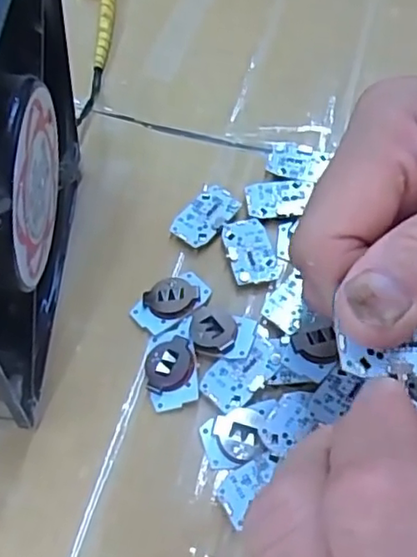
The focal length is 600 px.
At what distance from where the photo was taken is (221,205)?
25.2cm

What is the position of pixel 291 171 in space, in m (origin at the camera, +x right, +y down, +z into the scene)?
(0.036, -0.046, 0.261)

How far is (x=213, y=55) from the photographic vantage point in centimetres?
30.6

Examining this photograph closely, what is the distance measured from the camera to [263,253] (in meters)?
0.239

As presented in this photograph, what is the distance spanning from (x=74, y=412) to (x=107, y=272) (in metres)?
0.059

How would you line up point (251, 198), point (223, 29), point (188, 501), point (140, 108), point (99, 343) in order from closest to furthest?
1. point (188, 501)
2. point (99, 343)
3. point (251, 198)
4. point (140, 108)
5. point (223, 29)

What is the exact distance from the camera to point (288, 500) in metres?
0.111

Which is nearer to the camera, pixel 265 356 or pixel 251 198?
pixel 265 356

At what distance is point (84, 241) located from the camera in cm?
25.3

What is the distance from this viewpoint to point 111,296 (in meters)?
0.237

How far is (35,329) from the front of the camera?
20.3cm

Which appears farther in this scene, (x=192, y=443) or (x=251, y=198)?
(x=251, y=198)

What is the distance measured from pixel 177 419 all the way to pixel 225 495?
31 mm

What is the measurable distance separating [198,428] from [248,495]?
2.8 centimetres

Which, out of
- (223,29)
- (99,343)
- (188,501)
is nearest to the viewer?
(188,501)

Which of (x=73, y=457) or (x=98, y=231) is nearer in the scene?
(x=73, y=457)

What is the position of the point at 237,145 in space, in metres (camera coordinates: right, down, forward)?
(0.013, -0.061, 0.277)

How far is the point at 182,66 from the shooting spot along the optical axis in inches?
11.85

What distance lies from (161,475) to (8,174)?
108 millimetres

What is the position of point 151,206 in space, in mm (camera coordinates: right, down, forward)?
(-24, -30, 258)

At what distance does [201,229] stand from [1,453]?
0.366ft

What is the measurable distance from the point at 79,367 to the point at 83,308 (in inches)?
1.00

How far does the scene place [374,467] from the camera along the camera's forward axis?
9.8 centimetres
